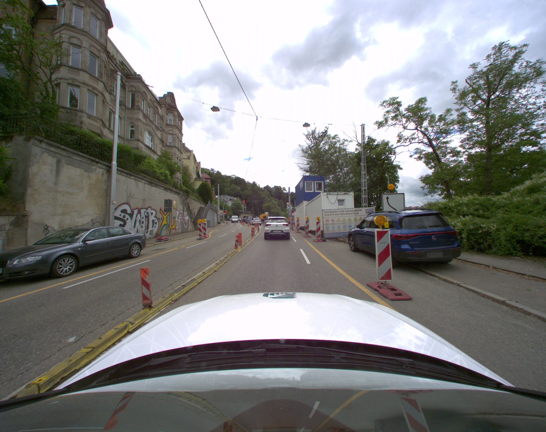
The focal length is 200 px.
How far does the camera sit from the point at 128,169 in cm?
1459

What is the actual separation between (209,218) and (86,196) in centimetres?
2335

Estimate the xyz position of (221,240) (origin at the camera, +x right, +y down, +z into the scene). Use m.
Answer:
(-3.70, 1.75, 13.80)

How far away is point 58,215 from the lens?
8.96 metres

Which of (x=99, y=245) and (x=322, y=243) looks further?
(x=322, y=243)

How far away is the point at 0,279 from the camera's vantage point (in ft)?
18.0

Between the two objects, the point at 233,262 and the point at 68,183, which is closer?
the point at 233,262

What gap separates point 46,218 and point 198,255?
646 centimetres

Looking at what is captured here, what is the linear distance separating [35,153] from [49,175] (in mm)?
915

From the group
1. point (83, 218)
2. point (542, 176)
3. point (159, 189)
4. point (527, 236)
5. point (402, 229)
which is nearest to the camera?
point (402, 229)

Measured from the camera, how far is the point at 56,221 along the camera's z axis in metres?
8.83

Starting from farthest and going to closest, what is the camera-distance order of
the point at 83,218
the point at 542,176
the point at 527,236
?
the point at 83,218 → the point at 542,176 → the point at 527,236

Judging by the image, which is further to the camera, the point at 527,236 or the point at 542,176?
the point at 542,176

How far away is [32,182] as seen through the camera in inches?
314

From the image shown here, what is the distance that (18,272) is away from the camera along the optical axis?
5.20m

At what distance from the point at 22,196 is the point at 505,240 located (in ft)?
55.7

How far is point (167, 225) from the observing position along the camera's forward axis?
59.6ft

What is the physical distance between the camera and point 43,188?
8.35 m

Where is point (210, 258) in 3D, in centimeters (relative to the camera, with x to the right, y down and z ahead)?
(-251, 165, 777)

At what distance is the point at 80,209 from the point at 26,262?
5.63m

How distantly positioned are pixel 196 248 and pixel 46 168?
6.86 meters

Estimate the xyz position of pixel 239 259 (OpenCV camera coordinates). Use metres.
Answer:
(-1.37, 1.60, 7.52)

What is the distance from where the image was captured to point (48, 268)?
5535 millimetres
